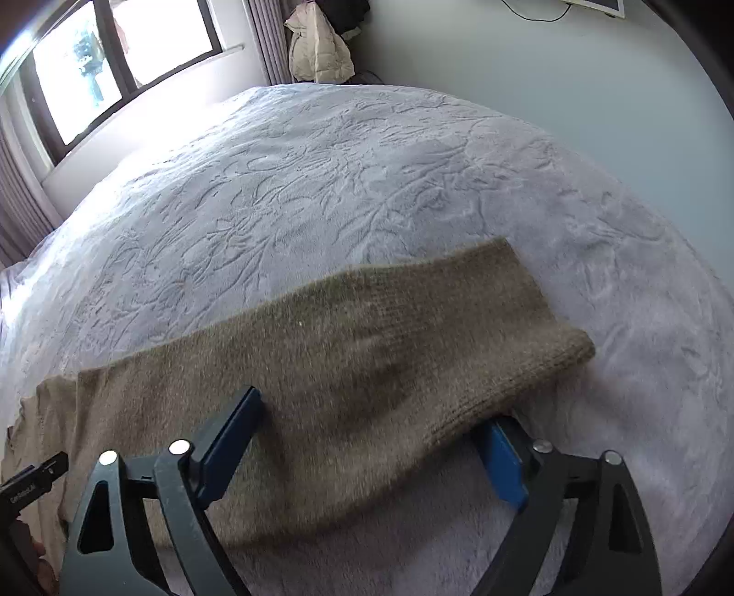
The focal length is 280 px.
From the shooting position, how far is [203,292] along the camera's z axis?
0.176 meters

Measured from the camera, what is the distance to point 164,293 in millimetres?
189

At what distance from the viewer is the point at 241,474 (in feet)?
0.308

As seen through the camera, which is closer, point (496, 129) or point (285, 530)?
point (285, 530)

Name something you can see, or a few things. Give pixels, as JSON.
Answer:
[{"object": "hanging beige jacket", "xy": [321, 46]}, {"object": "window", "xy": [114, 59]}]

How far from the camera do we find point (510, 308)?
110 mm

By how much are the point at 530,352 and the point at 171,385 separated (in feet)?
0.581

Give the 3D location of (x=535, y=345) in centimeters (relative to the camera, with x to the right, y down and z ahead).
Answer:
(6.5, 1.2, 9.0)

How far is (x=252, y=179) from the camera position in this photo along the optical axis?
10.00 inches

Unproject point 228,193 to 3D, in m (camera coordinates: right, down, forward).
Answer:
(-0.136, -0.123, 0.249)

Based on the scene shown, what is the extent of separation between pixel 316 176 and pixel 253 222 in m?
0.067

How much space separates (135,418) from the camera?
0.399ft

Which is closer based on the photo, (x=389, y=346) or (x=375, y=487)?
(x=375, y=487)

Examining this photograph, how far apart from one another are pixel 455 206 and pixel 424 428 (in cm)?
12.7

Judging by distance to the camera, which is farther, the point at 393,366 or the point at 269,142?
the point at 269,142

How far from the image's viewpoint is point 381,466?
86 millimetres

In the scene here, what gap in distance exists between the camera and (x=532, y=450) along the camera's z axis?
0.063 metres

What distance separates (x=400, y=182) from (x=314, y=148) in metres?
0.135
